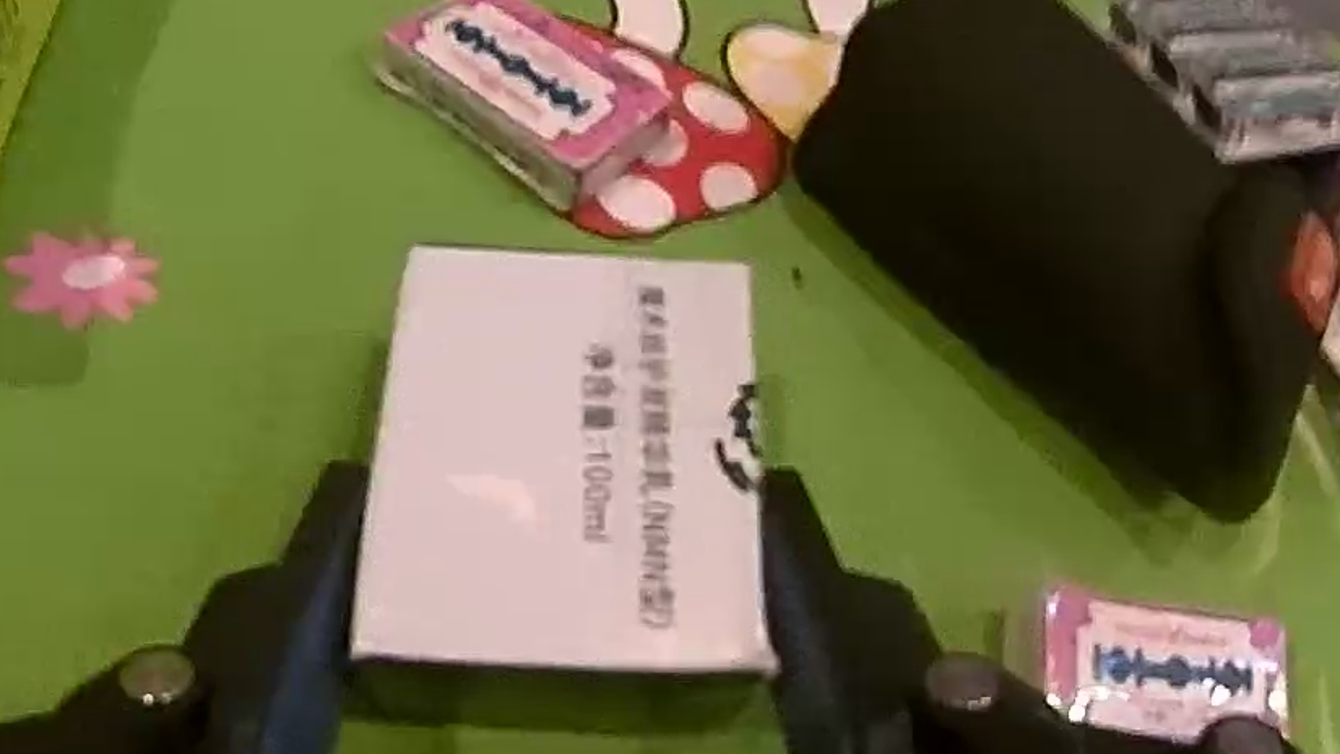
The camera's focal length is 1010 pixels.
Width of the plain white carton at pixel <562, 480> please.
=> 0.046 m.
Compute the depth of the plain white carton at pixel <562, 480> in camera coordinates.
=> 0.115 m.
